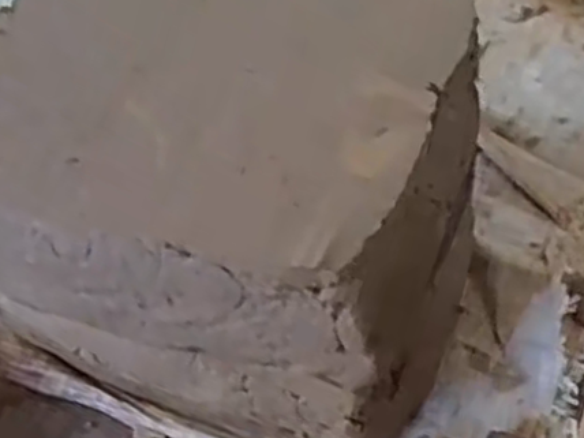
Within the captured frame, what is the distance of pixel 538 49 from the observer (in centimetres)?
91.1

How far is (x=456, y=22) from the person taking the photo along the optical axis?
552 mm

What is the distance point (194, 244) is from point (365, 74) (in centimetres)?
15.0

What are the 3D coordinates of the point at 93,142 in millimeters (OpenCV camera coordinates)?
(-109, -42, 523)

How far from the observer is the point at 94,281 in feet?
1.653

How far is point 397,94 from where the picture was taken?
53.0 cm

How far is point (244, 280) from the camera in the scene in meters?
0.471

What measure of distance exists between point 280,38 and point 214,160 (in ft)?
0.357

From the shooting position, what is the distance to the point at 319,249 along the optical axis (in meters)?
0.463

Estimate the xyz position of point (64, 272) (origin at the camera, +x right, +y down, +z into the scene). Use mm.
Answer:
(-121, 29, 503)

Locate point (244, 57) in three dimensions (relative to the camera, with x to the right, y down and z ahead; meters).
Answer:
(-0.028, -0.096, 0.569)

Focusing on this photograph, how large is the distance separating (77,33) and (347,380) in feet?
0.915

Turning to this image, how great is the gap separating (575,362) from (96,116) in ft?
1.256

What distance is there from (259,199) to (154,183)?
5.9 cm

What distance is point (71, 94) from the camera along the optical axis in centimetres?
55.5

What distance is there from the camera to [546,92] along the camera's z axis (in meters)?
0.870

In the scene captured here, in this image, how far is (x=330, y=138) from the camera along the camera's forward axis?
1.689ft

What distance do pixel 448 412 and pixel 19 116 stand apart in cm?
35.1
